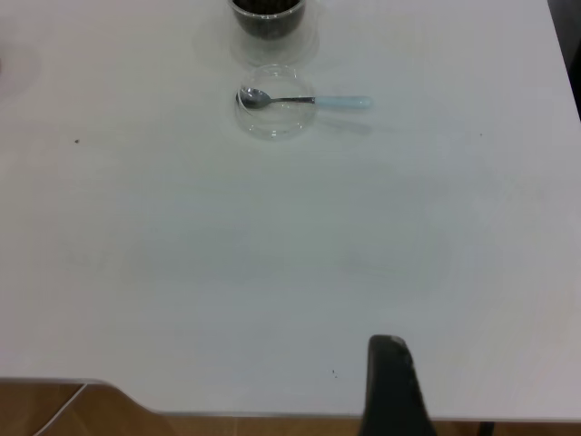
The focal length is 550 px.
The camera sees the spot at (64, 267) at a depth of 50.8 cm.
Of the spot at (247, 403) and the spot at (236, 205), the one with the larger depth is the spot at (236, 205).
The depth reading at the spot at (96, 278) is 50.2 cm.
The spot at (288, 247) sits 50.7 cm from the camera.
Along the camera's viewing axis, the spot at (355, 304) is 47.9 cm out.
